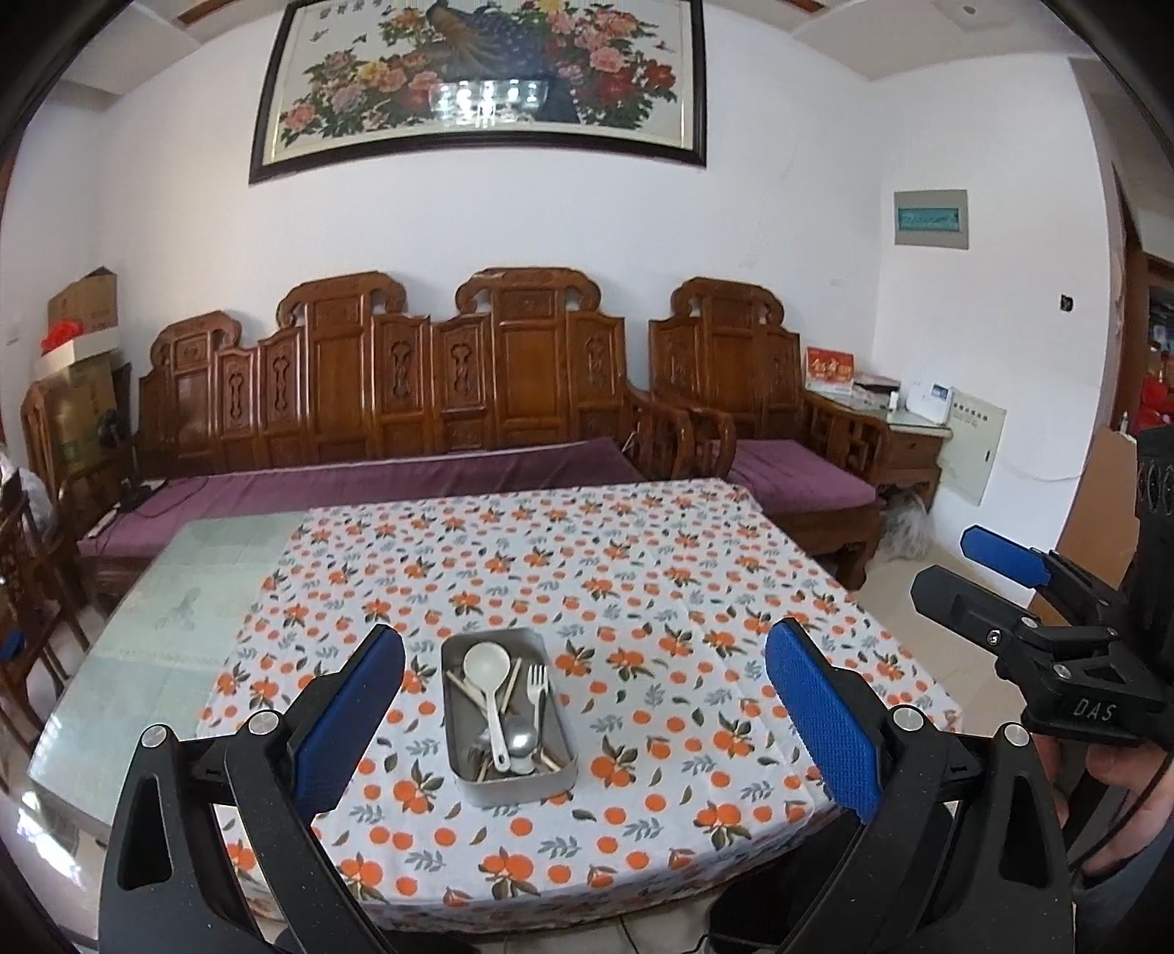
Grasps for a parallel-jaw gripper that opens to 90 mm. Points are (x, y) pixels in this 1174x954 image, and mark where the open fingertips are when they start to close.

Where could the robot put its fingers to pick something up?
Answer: [[495, 818], [508, 773]]

